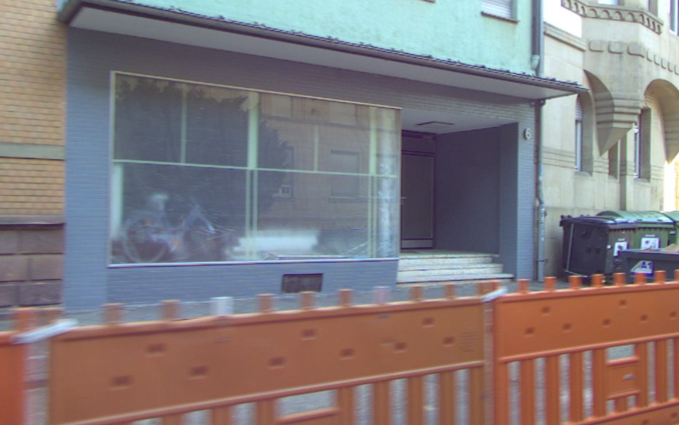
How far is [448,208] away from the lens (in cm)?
1422

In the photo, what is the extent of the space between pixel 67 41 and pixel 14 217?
229cm

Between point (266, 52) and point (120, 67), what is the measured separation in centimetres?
226

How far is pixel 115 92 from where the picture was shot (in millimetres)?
8272

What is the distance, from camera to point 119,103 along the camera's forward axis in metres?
8.35

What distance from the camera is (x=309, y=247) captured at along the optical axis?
33.9 feet

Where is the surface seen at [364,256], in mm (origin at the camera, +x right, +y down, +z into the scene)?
(411, 717, 10734)

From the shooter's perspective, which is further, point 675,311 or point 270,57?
point 270,57

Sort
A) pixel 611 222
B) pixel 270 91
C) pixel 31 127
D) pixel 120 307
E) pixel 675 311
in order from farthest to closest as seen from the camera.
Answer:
1. pixel 611 222
2. pixel 270 91
3. pixel 120 307
4. pixel 31 127
5. pixel 675 311

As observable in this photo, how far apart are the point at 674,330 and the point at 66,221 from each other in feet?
22.5

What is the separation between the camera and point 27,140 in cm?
764

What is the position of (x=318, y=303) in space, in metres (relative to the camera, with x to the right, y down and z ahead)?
(-0.32, 1.28, 9.24)

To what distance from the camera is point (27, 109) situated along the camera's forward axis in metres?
7.68

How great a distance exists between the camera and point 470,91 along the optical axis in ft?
39.4

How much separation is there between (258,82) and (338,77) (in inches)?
59.6

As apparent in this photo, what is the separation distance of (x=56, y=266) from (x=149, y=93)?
2.57m

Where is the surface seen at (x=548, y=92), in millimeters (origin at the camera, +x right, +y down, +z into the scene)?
(4099, -2266, 12689)

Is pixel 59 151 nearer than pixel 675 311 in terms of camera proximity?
No

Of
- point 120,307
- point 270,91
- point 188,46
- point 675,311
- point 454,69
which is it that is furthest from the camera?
point 454,69

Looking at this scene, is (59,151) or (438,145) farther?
(438,145)

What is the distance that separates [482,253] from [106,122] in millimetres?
8114

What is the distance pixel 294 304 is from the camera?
9.17 metres

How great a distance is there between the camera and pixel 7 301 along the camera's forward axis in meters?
7.55
